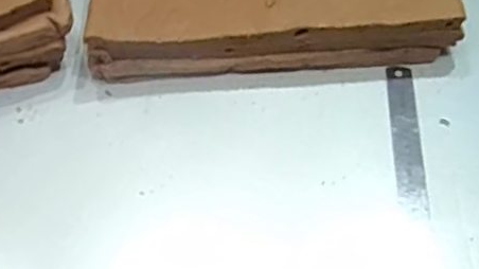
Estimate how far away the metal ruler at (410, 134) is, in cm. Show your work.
Edge pixels: (397, 67), (415, 215)
True size ≈ 14.6 cm
Size in pixels = √((415 - 397)² + (215 - 67)²) = 149 px
Focal length ≈ 650 px
Distance = focal length · true size / size in pixels = 650 · 14.6 / 149 = 63.7 cm
